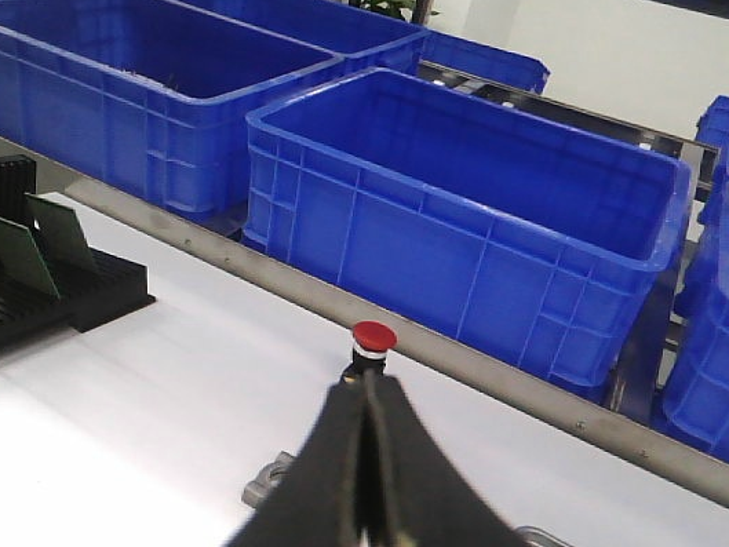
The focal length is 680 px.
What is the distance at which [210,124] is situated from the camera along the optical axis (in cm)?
73.2

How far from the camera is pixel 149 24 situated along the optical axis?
3.538ft

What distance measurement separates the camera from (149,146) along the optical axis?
0.766 meters

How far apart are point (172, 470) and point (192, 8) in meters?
0.781

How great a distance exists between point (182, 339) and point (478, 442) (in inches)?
11.09

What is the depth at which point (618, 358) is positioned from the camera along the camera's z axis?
70.2 centimetres

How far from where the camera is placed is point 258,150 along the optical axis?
696 mm

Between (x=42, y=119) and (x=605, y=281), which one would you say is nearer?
(x=605, y=281)

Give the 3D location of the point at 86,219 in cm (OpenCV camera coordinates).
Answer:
(-33.1, -6.4, 80.3)

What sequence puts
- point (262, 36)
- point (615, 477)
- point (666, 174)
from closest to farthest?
point (615, 477), point (666, 174), point (262, 36)

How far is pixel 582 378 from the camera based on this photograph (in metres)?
0.641

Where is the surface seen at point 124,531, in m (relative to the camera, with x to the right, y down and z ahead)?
(-0.148, 0.158, 0.426)

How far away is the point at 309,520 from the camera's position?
75 millimetres

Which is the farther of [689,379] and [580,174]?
[580,174]

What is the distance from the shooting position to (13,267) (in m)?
0.576

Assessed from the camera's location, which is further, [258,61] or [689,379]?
[258,61]

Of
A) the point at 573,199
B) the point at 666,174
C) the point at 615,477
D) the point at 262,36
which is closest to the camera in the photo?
the point at 615,477

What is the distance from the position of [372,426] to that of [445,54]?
2359 millimetres

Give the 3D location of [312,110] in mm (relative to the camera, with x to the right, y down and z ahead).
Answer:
(-63, -195, 805)

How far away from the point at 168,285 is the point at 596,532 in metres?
0.459

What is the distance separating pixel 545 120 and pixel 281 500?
0.849 meters

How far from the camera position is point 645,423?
24.65 inches
